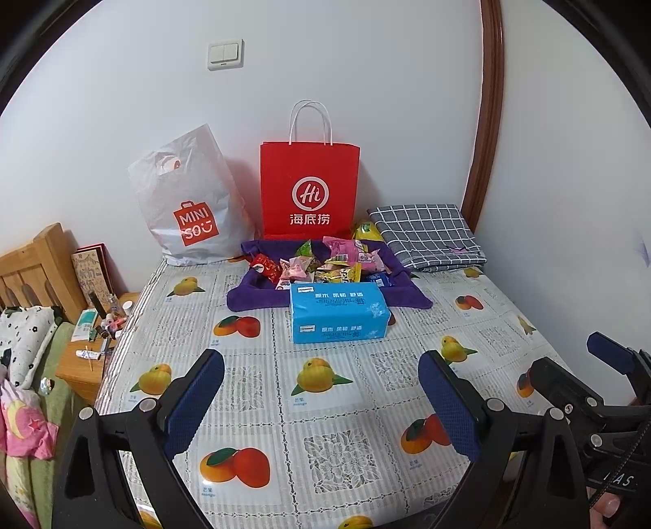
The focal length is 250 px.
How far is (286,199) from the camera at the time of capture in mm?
555

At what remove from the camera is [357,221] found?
738mm

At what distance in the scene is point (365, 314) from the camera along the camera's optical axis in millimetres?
380

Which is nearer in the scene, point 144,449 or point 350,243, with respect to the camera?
point 144,449

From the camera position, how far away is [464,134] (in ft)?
2.02

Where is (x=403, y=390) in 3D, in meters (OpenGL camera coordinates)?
(0.118, -0.154, -0.322)

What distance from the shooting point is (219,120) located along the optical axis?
49.2cm

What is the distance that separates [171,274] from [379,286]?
0.48 meters

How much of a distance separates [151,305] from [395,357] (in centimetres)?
47.8

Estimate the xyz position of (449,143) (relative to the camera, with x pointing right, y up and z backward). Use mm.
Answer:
(411, 444, -632)

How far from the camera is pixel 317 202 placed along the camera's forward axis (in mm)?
570

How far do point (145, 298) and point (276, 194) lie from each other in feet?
1.24

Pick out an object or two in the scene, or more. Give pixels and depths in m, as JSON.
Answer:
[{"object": "folded checked cloth", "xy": [427, 236], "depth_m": 0.670}, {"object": "blue tissue pack", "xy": [337, 311], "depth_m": 0.376}, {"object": "purple cloth", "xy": [252, 295], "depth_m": 0.439}, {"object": "white Miniso bag", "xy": [187, 208], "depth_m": 0.477}, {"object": "red paper bag", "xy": [310, 189], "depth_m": 0.549}, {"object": "fruit-print tablecloth", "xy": [260, 387], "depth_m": 0.320}]

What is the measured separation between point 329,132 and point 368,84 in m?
0.18

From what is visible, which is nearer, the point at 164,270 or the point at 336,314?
the point at 336,314

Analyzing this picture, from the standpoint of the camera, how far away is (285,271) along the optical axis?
19.88 inches

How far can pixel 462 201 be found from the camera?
768 mm
